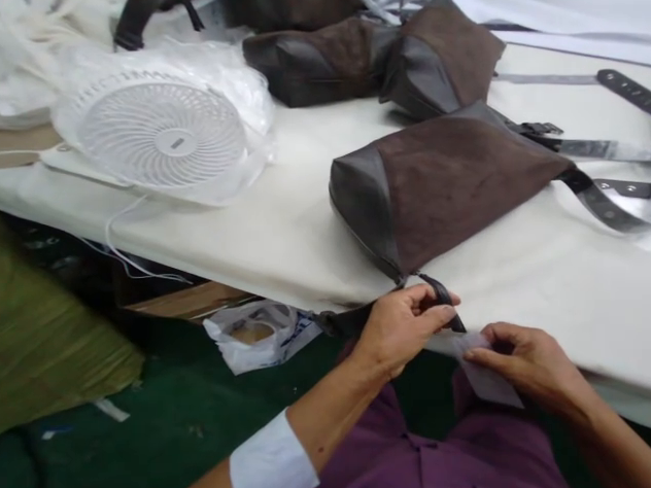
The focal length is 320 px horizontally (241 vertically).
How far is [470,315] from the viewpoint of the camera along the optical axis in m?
0.36

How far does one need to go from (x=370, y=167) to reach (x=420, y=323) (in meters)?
0.23

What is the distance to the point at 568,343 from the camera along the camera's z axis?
1.125ft

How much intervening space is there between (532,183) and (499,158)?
0.07 m

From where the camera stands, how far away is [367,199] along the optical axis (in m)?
0.35

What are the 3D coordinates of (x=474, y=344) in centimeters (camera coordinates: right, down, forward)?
(15.3, 13.7, 31.4)

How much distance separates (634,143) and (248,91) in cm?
63.3

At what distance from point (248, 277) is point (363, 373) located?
251mm

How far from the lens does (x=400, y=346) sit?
0.904 feet

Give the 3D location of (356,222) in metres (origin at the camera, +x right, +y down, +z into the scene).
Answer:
(0.037, -0.033, 0.360)

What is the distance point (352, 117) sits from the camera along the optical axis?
60.9 centimetres

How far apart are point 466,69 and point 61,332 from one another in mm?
1190

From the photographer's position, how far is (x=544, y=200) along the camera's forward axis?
0.44 metres

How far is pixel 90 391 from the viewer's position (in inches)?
43.21

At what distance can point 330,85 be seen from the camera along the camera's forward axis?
0.59 meters

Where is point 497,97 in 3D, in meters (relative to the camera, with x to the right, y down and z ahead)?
(0.357, -0.405, 0.611)

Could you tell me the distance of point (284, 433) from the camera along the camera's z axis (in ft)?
0.85
